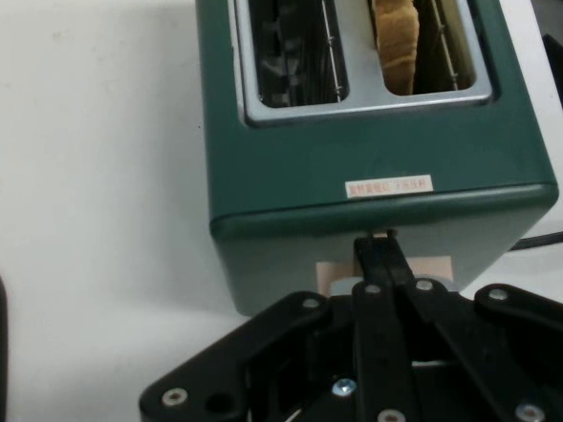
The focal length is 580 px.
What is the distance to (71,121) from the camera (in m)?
0.398

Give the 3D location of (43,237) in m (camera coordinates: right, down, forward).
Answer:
(-0.149, 0.016, 0.366)

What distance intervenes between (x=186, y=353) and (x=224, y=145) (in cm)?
17.1

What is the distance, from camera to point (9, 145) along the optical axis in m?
0.391

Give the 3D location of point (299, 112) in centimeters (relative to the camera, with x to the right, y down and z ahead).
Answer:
(0.7, -3.7, 21.3)

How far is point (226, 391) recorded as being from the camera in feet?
0.362

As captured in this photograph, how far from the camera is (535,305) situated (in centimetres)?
14.1

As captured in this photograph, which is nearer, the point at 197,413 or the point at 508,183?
the point at 197,413

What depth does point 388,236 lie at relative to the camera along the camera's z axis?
0.695 ft

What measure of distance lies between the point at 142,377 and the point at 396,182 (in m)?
0.207

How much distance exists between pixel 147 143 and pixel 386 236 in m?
0.228

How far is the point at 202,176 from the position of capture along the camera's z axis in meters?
0.381

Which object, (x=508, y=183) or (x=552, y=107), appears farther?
(x=552, y=107)

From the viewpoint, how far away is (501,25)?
232mm

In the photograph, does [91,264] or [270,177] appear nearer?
[270,177]

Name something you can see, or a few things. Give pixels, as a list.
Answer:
- beige lever [425,267]

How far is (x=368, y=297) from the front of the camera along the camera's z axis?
14.2 centimetres

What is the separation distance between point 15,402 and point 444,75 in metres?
0.285
